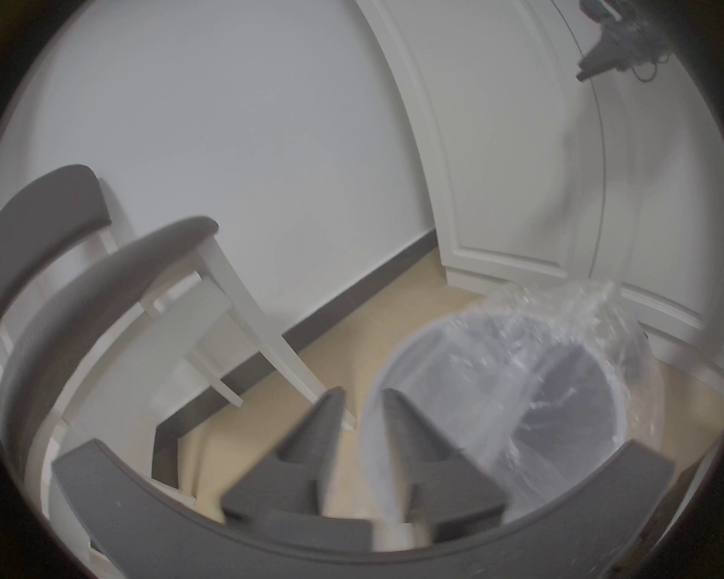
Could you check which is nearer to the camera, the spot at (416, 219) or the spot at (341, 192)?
spot at (341, 192)
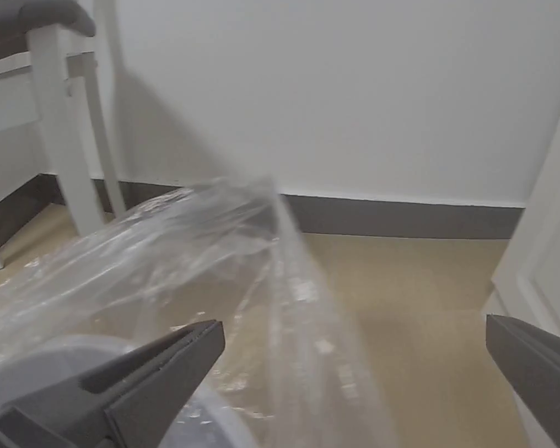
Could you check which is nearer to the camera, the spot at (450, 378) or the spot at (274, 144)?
spot at (450, 378)
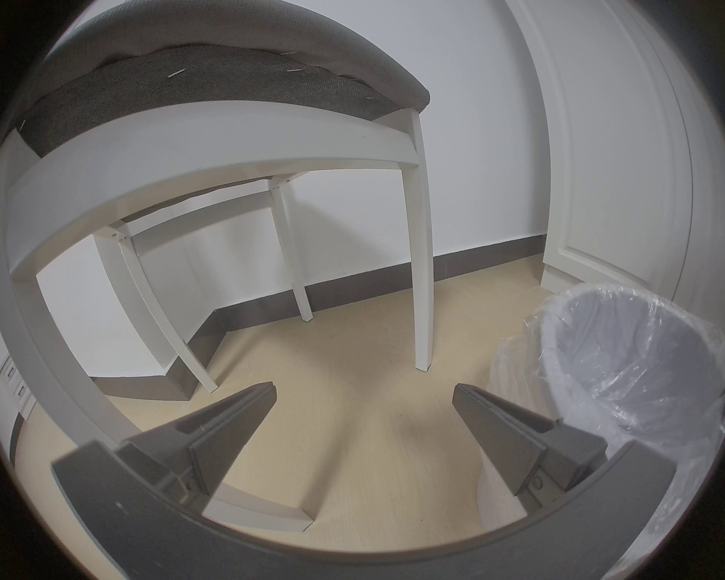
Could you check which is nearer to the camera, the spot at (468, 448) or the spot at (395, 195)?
spot at (468, 448)
